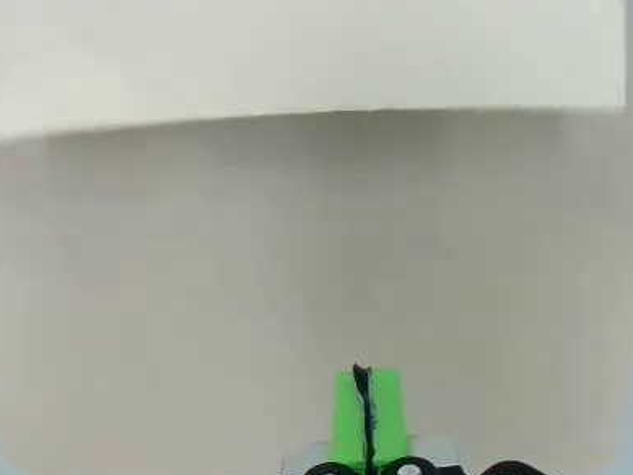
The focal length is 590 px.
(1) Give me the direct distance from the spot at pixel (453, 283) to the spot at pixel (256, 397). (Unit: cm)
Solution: 17.7 centimetres
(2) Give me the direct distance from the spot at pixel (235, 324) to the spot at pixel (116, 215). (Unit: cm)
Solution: 11.8 centimetres
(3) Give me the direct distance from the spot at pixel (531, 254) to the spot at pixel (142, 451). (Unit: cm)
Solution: 36.2 centimetres
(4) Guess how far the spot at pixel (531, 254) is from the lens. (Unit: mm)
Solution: 396 millimetres
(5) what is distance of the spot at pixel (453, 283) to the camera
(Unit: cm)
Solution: 40.8 centimetres
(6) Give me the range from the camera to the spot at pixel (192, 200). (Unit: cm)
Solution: 40.1 centimetres
